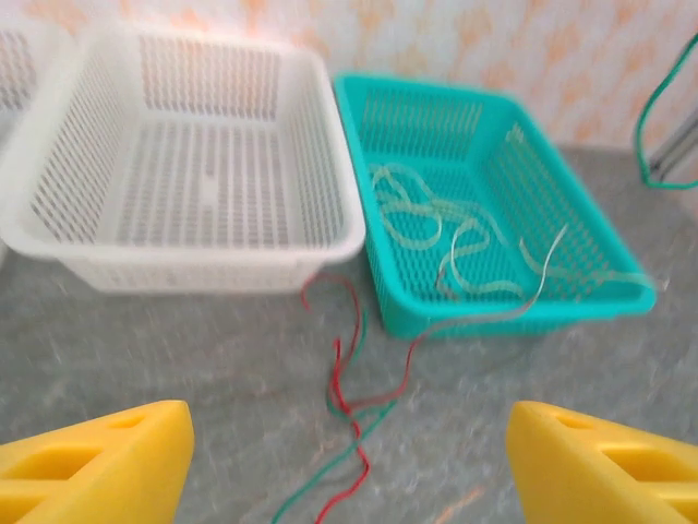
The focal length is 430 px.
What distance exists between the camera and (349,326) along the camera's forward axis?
1.371 feet

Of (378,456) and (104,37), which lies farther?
(104,37)

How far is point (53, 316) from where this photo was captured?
36.0 cm

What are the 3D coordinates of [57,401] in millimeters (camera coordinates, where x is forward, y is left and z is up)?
(320, 216, -104)

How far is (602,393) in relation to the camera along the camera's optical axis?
0.43m

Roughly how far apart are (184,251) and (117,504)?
0.824 feet

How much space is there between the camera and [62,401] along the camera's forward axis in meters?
0.32

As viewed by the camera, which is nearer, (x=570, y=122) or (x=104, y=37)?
(x=104, y=37)

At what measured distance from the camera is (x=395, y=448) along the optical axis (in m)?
0.35

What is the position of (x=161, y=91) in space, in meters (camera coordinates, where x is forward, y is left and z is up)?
(0.532, 0.227, 0.215)

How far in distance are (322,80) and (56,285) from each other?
1.140 ft

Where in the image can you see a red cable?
[336, 386]

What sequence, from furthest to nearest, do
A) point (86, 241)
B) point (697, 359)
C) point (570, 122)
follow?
point (570, 122)
point (697, 359)
point (86, 241)

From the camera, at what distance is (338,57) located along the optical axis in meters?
0.57

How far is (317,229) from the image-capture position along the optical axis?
1.400ft

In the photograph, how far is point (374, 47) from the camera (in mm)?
566

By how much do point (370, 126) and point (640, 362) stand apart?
42.4cm

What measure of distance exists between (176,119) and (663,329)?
656mm
